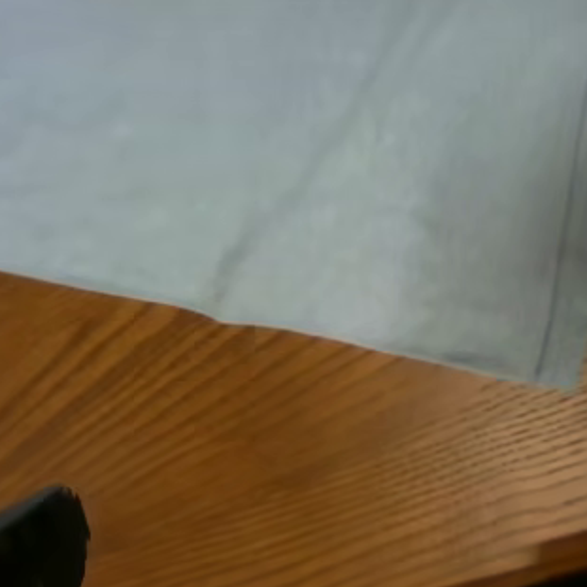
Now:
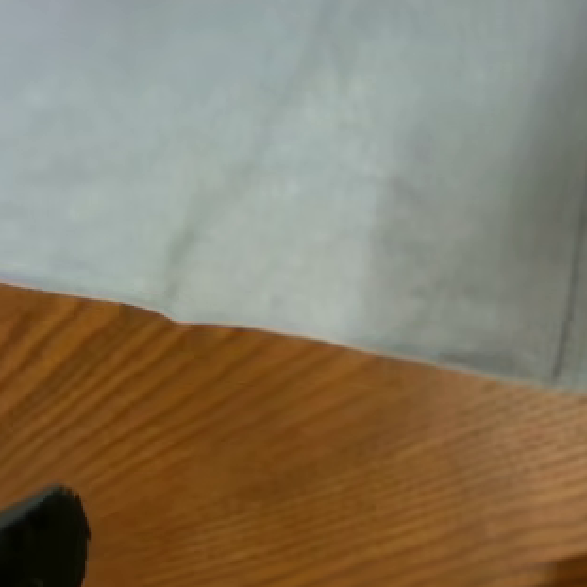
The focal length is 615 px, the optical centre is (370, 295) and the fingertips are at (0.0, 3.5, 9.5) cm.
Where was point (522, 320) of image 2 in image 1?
[512, 328]
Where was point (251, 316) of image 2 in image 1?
[287, 319]
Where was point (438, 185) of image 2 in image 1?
[449, 216]
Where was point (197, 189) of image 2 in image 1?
[248, 212]
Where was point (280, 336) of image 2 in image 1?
[311, 339]
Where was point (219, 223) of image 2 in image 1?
[266, 241]
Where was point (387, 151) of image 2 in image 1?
[409, 188]
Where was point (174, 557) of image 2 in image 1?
[200, 547]
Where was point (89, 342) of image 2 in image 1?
[142, 346]
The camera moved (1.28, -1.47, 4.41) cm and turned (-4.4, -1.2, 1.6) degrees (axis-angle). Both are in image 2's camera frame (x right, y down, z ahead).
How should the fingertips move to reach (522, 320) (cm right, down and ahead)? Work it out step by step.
In image 1: (512, 328)
Lens distortion: small
With the camera's turn undone = (512, 328) rotated by (4.4, 1.2, -1.6) degrees = (526, 277)
Shift in y = 277 - 320 = -43 px
Pixels from centre = 277 - 295 = -18 px
Depth = (focal length * move down - pixels from centre * move ahead) / shift = (615 * (-1.47) - (-18) * 4.41) / (-43) = (-904.05 - (-79.38)) / (-43) = -824.67 / (-43) = 19.2 cm
Right of the camera = (x - centre x) * depth / focal length = (522 - 370) * 19.2 / 615 = 4.7 cm
Down from the camera = (y - centre y) * depth / focal length = (320 - 295) * 19.2 / 615 = 0.8 cm
Offset = (right, down, depth) - fingertips = (4.7, 0.8, 19.2) - (0.0, 3.5, 9.5) = (4.7, -2.7, 9.7) cm
Would the fingertips close on that exact spot? no
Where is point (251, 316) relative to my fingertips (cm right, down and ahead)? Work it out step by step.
In image 1: (287, 319)
Lens distortion: small
With the camera's turn undone = (287, 319) rotated by (4.4, 1.2, -1.6) degrees = (300, 274)
Shift in x = 300 - 251 = 49 px
Pixels from centre = 300 - 370 = -70 px
Depth = (focal length * move right - pixels from centre * move ahead) / shift = (615 * 1.28 - (-70) * 4.41) / 49 = (787.2 - (-308.7)) / 49 = 1095.9 / 49 = 22.4 cm
Right of the camera = (x - centre x) * depth / focal length = (251 - 370) * 22.4 / 615 = -4.3 cm
Down from the camera = (y - centre y) * depth / focal length = (316 - 295) * 22.4 / 615 = 0.8 cm
Offset = (right, down, depth) - fingertips = (-4.3, 0.8, 22.4) - (0.0, 3.5, 9.5) = (-4.3, -2.7, 12.9) cm
Would the fingertips close on that exact spot? no
